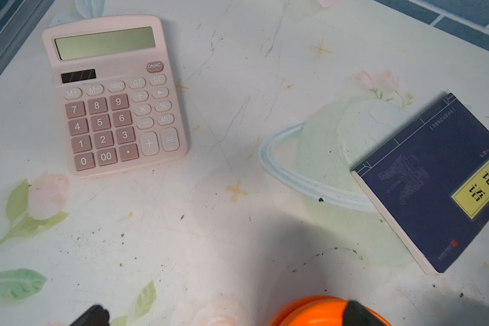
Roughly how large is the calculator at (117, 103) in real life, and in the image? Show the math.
Actual size ≈ 15.1 cm
Edge pixels: (99, 17), (131, 169)
Size in pixels = √((131 − 99)² + (169 − 17)²) = 155 px
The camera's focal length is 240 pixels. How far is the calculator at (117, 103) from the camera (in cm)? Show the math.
Depth = focal length × actual size ÷ size in pixels = 240 × 15.1 ÷ 155 = 23.4 cm
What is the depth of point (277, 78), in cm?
30.2
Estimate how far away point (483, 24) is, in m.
0.35
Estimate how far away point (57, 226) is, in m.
0.23
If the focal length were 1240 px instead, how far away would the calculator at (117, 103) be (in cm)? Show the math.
Depth = focal length × actual size ÷ size in pixels = 1240 × 15.1 ÷ 155 = 120.8 cm
